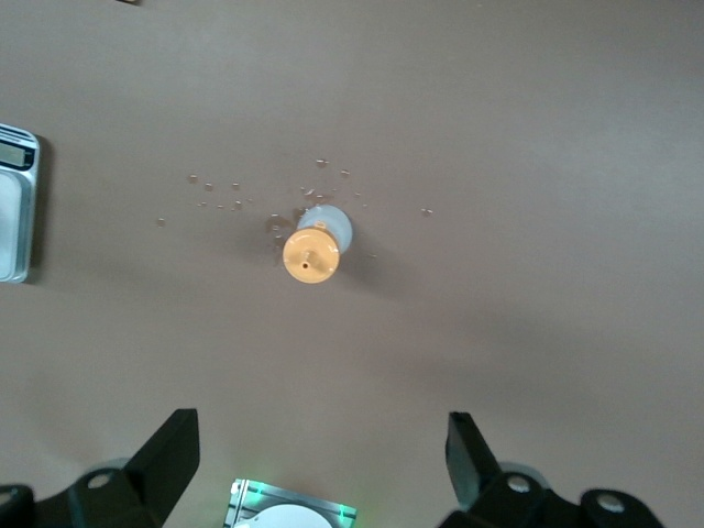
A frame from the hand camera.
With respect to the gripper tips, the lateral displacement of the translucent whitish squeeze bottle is 2.5 cm left.
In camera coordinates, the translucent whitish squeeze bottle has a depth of 39.6 cm.
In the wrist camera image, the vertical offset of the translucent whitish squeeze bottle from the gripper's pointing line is 4.9 cm up.
